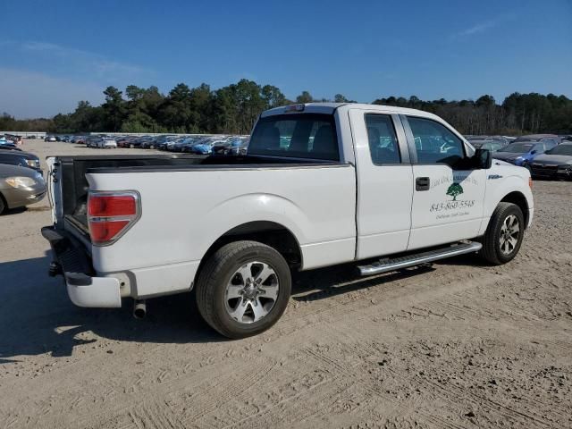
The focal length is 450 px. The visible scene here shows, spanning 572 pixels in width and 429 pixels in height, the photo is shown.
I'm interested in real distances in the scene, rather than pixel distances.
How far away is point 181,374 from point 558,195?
14272 millimetres

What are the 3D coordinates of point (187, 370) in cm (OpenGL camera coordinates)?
(-73, -115, -333)

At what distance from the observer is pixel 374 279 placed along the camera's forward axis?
5375 mm

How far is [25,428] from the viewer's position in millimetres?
2666

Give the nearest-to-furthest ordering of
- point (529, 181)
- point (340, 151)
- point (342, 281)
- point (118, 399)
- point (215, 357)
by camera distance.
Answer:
point (118, 399), point (215, 357), point (340, 151), point (342, 281), point (529, 181)

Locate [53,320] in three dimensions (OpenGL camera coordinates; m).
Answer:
(-2.15, -0.98, -4.16)

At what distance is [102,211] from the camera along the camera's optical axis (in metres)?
3.06

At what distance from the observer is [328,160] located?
4.47m

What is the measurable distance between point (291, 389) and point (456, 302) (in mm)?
2353

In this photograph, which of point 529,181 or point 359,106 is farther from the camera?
point 529,181

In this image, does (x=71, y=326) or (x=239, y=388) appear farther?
(x=71, y=326)

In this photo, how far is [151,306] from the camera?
15.0 ft

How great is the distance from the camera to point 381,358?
11.4 ft

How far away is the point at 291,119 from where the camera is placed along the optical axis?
16.6ft

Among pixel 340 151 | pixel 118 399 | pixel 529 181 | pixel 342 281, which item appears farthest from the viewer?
pixel 529 181

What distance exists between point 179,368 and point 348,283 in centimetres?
240

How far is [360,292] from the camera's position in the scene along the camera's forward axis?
16.2 feet

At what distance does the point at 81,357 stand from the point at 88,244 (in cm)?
90

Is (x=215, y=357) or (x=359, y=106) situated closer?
(x=215, y=357)

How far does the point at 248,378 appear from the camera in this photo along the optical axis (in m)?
3.23

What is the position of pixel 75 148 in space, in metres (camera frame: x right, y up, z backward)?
(-28.67, 8.95, -61.34)

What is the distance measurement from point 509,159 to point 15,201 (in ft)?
62.1

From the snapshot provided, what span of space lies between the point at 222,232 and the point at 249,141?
2.46 m
